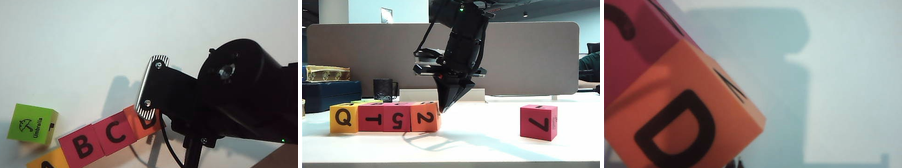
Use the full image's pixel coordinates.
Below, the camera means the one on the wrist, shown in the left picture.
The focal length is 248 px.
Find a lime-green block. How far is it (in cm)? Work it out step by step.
Location: (33, 123)
Opposite edges: (29, 141), (36, 106)
Apparent span = √((36 - 29)² + (141 - 106)²) = 36 px
True span ≈ 4.9 cm
Distance = focal length × true span / apparent span = 248 × 4.9 / 36 = 33.8 cm
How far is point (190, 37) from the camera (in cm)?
47.8
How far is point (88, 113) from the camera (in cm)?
41.8
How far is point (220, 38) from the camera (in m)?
0.486
